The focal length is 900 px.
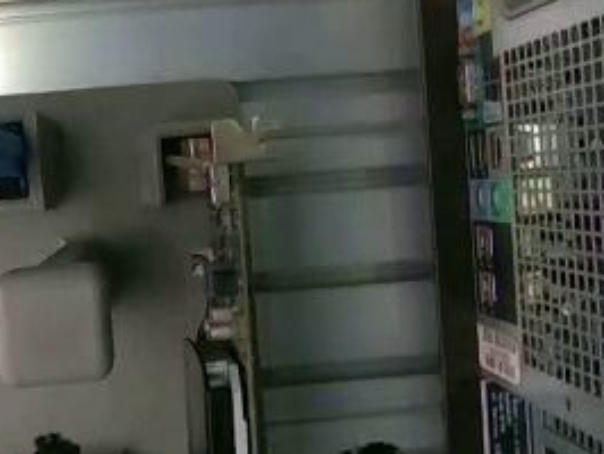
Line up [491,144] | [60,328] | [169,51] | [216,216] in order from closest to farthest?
[60,328] < [216,216] < [491,144] < [169,51]

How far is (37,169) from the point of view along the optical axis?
31.5 cm

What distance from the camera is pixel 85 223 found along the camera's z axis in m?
0.359

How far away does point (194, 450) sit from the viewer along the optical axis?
32.4 centimetres

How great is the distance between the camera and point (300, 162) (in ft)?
1.241

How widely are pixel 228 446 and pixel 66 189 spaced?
0.130 meters

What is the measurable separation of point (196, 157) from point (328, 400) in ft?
0.429

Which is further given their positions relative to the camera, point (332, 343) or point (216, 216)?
point (332, 343)

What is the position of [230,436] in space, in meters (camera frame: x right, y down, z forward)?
(-0.024, 0.068, 0.292)

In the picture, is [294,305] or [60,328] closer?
[60,328]

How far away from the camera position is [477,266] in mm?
367

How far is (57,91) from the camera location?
1.156 ft

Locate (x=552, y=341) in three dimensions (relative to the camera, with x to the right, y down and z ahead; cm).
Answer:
(8.1, 3.7, 30.8)

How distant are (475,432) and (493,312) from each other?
5.4cm

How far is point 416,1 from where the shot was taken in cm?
36.5

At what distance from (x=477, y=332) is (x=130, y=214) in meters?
0.147

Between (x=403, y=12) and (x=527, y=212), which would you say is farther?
(x=403, y=12)

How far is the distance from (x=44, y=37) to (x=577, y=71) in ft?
0.674

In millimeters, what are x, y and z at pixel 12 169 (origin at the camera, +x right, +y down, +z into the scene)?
(-97, -19, 289)

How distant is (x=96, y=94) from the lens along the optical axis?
35.6 cm

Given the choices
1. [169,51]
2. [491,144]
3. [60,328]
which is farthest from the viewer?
[169,51]

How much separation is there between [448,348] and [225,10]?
16.5 centimetres

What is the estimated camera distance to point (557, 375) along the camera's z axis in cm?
30.7
